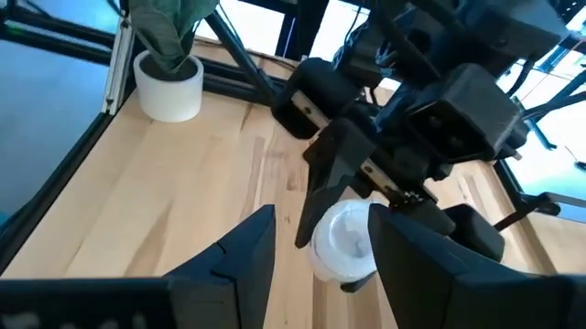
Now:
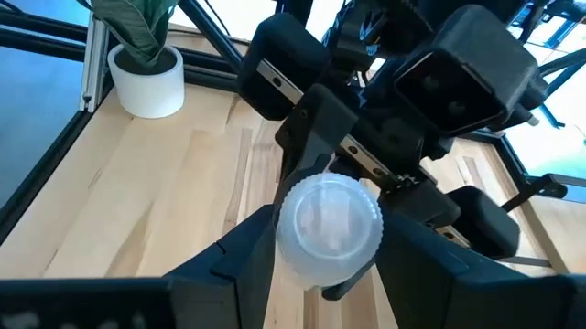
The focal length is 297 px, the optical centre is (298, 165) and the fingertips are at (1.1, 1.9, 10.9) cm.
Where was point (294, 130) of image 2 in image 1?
[322, 153]
